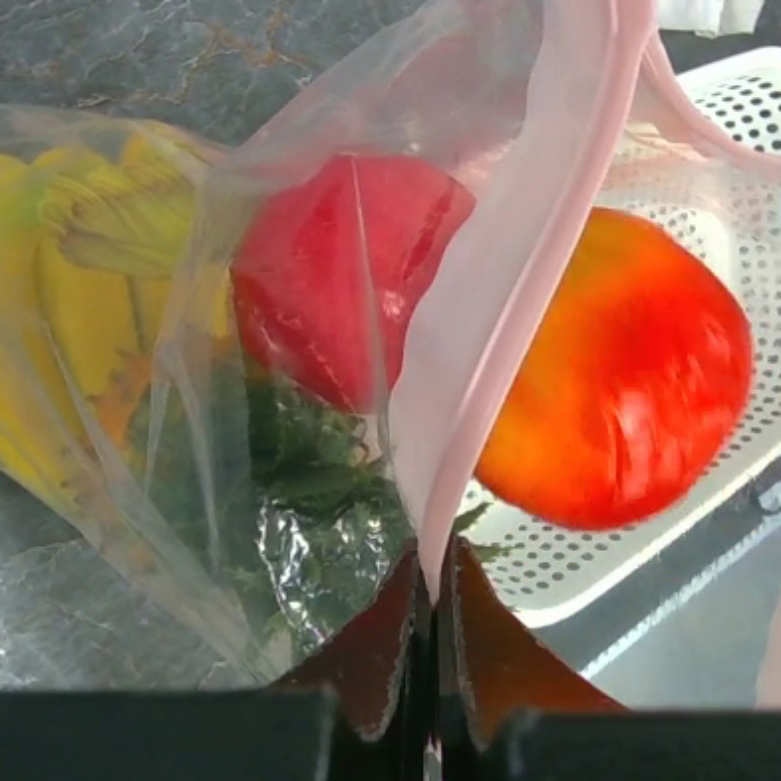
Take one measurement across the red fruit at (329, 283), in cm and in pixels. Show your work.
True span ≈ 6.2 cm
Endpoints: (289, 376), (386, 158)
Span in the image = √((386 - 289)² + (376 - 158)²) = 239 px
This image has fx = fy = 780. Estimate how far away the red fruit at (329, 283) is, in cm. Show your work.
Depth = focal length · true span / span in the image = 780 · 6.2 / 239 = 20.2 cm
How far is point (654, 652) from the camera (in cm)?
61.5
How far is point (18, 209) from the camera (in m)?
0.28
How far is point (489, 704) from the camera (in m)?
0.07
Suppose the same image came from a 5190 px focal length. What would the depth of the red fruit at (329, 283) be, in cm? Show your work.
Depth = focal length · true span / span in the image = 5190 · 6.2 / 239 = 134.6 cm
